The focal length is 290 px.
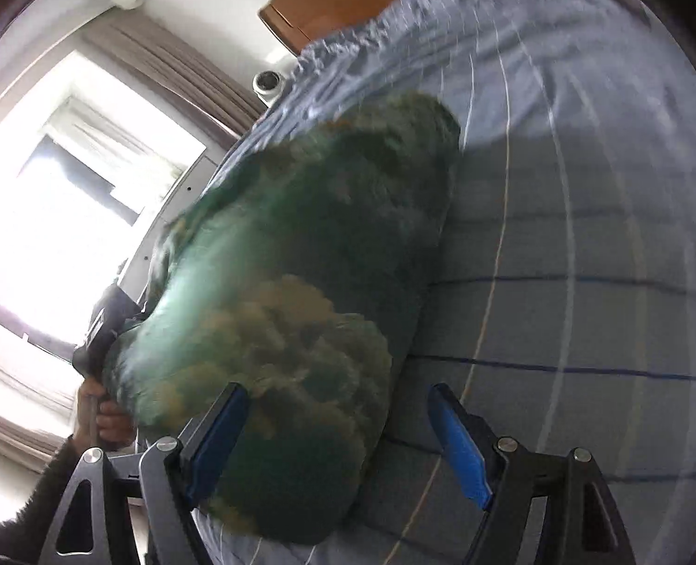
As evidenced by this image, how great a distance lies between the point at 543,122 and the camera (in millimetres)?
157

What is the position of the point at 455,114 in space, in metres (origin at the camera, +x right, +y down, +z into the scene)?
(0.112, -0.177, 0.246)

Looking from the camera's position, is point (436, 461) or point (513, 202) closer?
point (436, 461)

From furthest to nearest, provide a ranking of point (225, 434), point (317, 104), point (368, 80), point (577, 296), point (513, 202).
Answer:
point (317, 104)
point (368, 80)
point (513, 202)
point (577, 296)
point (225, 434)

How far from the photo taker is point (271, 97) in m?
1.784

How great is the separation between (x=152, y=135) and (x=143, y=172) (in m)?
0.368

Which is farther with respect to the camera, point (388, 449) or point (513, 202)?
point (513, 202)

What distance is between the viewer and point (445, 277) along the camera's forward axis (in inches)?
6.02

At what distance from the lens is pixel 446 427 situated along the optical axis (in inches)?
3.26

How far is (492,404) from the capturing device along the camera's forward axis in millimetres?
100

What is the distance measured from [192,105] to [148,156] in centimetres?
70.0

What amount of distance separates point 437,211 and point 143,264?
2.139m

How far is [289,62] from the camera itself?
1676mm

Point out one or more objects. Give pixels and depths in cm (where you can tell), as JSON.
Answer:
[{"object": "striped bedsheet", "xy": [574, 218], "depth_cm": 11.4}, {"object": "bright window", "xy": [62, 194]}, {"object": "cloth", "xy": [295, 273]}]

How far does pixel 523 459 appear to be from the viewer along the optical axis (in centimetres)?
5.5

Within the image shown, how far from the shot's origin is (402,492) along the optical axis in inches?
3.85

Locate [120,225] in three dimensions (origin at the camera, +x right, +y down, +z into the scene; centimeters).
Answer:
(-208.0, -57.8, 198.7)

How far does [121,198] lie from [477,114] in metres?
2.871
